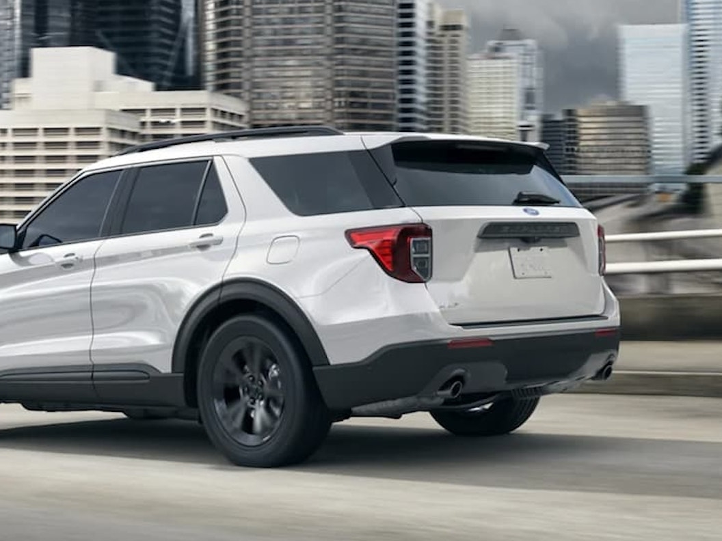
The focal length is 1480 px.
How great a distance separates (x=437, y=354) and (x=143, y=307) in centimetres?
185

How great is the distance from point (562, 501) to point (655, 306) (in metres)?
9.15

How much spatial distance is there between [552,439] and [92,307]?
274 cm

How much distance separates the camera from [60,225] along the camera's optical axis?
866 centimetres

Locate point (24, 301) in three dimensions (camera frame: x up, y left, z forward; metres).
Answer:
(-0.19, 2.01, 8.70)

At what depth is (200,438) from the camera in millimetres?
9127

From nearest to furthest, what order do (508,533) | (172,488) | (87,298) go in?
(508,533)
(172,488)
(87,298)

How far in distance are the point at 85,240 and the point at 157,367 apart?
1.08 metres

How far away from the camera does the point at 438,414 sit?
889cm

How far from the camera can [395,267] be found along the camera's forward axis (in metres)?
6.85

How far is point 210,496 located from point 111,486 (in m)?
0.69

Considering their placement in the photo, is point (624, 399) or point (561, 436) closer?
point (561, 436)

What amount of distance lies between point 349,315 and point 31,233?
281 cm

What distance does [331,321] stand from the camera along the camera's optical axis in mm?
6927

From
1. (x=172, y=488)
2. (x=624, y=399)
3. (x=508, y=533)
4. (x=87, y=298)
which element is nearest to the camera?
(x=508, y=533)

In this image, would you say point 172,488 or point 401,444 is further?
point 401,444

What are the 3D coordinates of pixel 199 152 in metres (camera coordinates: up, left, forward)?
(0.64, 0.87, 7.94)

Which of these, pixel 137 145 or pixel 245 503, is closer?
pixel 245 503

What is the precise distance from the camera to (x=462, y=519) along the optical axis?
5858 millimetres

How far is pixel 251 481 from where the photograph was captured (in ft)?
22.9

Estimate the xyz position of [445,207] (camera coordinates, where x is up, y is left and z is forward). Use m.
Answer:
(0.30, -0.40, 7.06)

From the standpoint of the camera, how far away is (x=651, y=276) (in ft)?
50.4

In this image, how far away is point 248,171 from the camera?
299 inches
